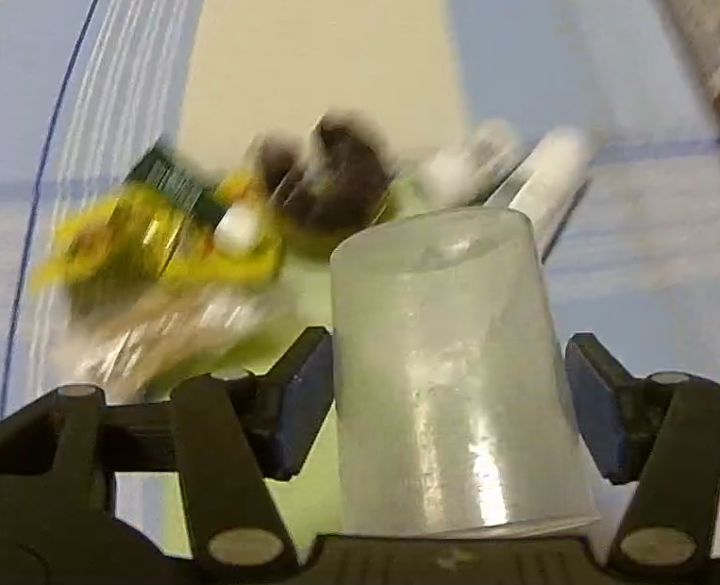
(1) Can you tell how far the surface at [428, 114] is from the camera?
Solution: 13.8 in
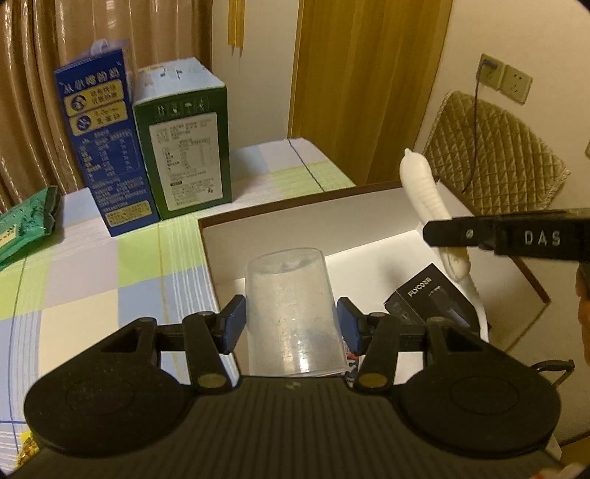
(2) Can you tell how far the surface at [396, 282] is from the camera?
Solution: 14.5 in
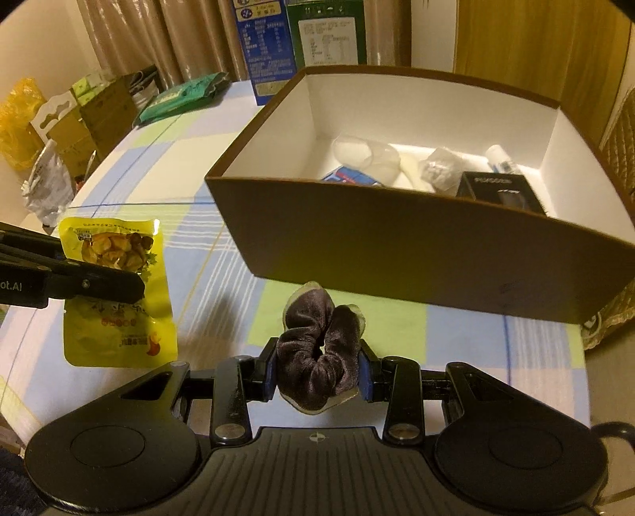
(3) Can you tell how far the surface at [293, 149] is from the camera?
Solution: 12.9 in
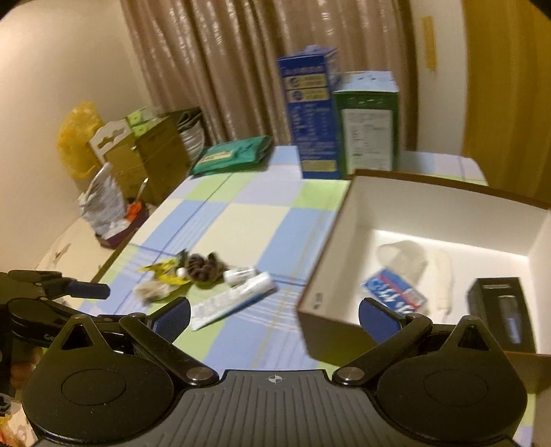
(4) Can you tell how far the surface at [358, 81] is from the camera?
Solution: 18.1 in
